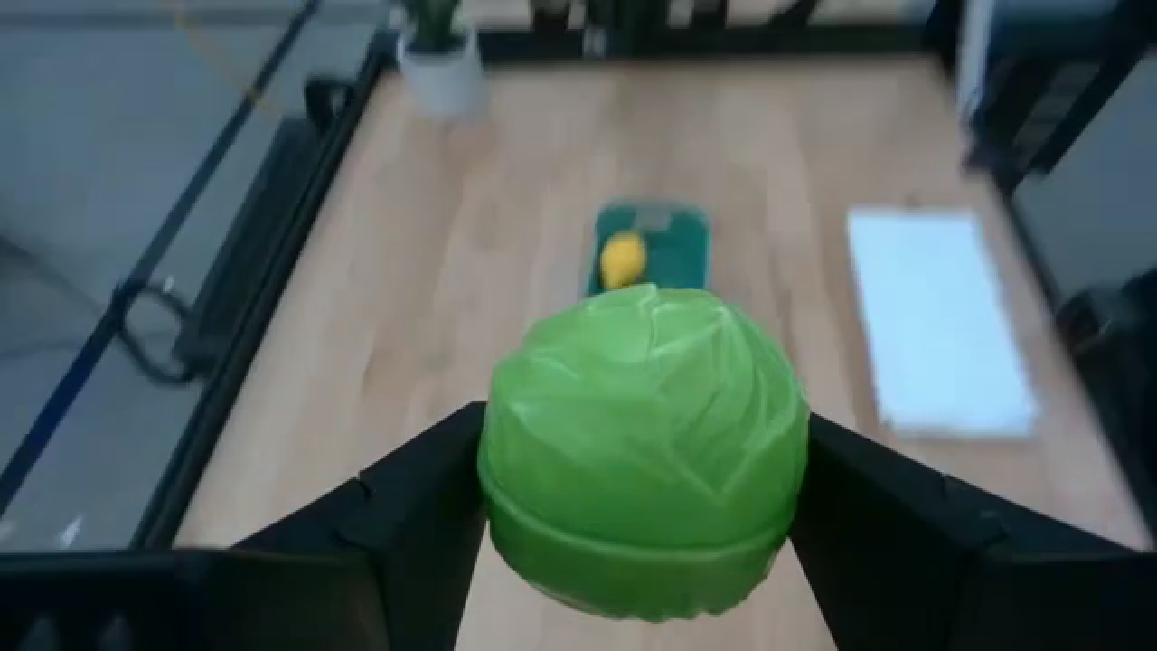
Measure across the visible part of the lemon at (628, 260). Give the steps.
Real span ≈ 4.1 cm
Endpoints: (601, 260), (646, 260)
Apparent span = 646 − 601 = 45 px
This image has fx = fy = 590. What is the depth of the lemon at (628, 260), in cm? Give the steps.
Depth = focal length × real span / apparent span = 590 × 4.1 / 45 = 53.8 cm
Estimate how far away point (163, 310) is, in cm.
165.3
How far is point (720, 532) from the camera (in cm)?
7.1
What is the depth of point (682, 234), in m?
0.558
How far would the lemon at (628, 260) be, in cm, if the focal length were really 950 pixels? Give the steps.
Depth = focal length × real span / apparent span = 950 × 4.1 / 45 = 86.6 cm
